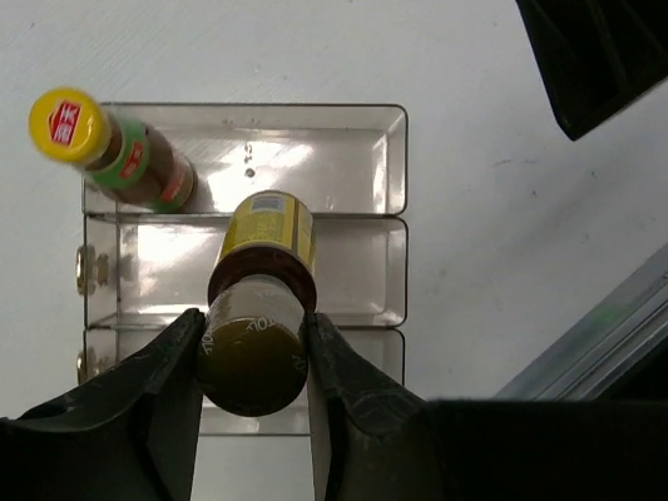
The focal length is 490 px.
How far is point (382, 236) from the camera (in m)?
0.40
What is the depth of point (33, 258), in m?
0.41
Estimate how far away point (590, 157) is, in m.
0.40
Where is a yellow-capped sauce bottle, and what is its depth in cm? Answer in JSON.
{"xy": [118, 152], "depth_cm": 24.3}
